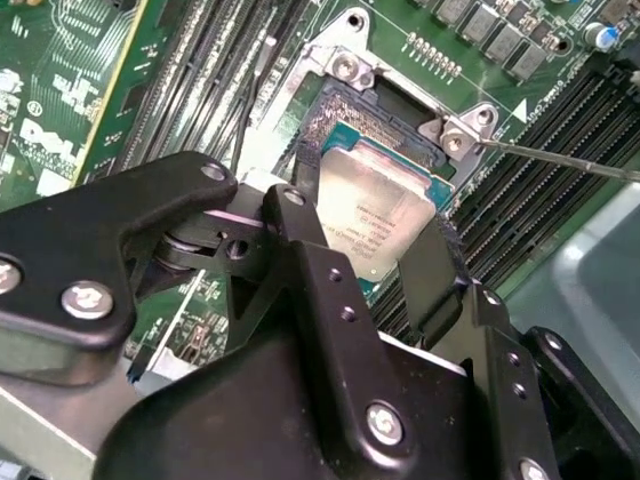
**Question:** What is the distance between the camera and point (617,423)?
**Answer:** 3.6 in

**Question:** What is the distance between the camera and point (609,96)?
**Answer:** 5.9 in

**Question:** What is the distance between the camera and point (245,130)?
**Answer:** 6.5 in

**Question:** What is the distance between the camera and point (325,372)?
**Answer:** 2.6 in

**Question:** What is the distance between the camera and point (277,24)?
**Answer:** 5.8 in

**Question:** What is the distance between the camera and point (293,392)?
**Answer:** 2.7 in

